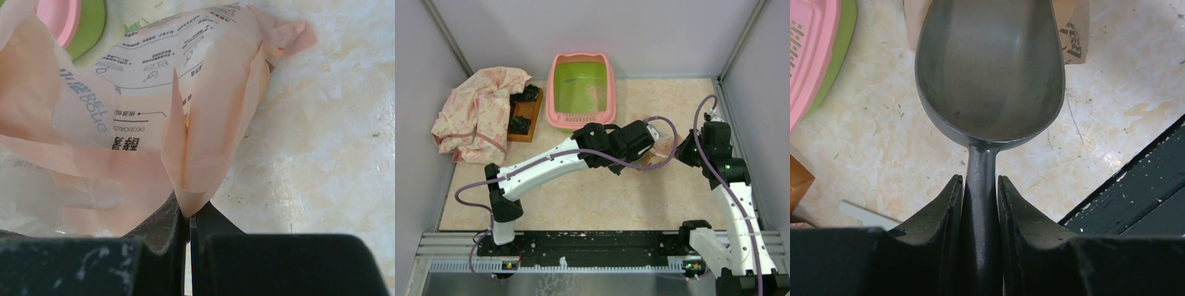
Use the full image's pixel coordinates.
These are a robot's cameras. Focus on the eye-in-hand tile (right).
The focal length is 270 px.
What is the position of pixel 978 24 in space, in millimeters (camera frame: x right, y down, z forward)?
(-6, -77, 165)

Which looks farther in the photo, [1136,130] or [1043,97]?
[1136,130]

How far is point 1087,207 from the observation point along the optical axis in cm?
38.2

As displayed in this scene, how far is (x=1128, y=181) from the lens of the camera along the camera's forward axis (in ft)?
1.173

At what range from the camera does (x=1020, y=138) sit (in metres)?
0.132

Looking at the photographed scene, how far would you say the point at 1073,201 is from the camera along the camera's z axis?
0.385m

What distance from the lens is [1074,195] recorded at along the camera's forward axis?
1.253ft

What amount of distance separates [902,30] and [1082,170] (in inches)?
12.32

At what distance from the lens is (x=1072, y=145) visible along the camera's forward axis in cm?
36.0

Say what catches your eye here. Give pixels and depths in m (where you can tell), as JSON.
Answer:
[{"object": "silver metal scoop", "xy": [990, 68], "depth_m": 0.166}, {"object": "peach-pink bag", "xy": [1076, 31]}]

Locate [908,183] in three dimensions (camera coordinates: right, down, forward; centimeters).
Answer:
(-13.1, 5.9, 43.8)

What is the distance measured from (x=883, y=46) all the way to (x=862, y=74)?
0.184 feet

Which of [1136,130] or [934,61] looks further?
[1136,130]

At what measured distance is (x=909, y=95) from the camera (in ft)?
1.276

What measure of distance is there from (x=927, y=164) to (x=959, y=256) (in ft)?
1.060

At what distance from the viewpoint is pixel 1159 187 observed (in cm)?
35.0

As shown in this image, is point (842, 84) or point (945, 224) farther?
point (842, 84)

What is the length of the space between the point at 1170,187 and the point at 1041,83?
0.292 meters
